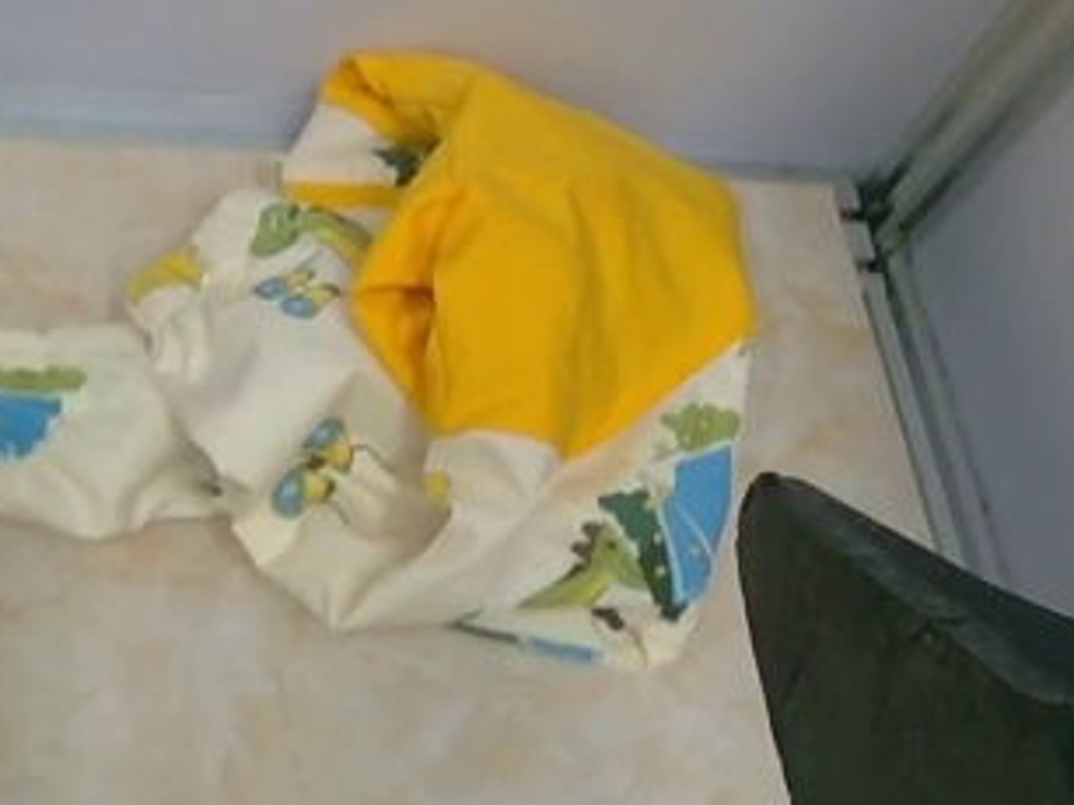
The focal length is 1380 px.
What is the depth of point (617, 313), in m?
0.503
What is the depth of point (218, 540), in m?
0.512
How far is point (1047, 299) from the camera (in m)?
0.593
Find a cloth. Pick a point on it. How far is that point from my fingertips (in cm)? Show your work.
Where the fingertips would meet: pixel (332, 498), depth ≈ 14.9 cm
Cloth: pixel (442, 362), depth ≈ 46.3 cm
Forward = object depth − fingertip depth = 46.3 − 14.9 = 31.4 cm
Right of the fingertips ≈ 2.9 cm
Down from the fingertips ≈ -0.3 cm
Straight-line distance = √(forward² + right² + down²) = √(31.4² + 2.9² + (-0.3)²) = 31.5 cm
